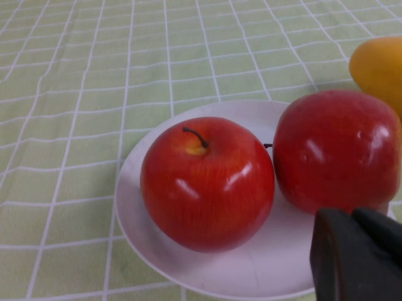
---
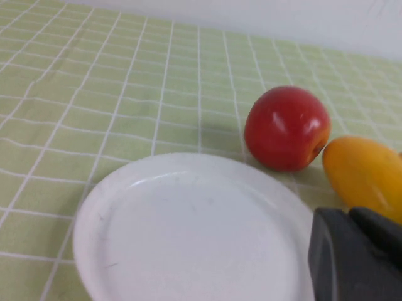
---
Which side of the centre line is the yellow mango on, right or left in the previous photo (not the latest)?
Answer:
right
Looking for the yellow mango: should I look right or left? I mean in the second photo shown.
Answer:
right
